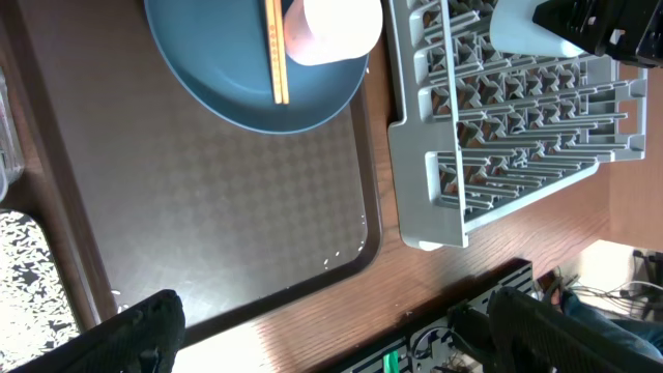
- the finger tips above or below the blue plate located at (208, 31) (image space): below
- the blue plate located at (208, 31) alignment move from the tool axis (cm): left by 11.4; up by 6.5
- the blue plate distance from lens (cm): 30.5
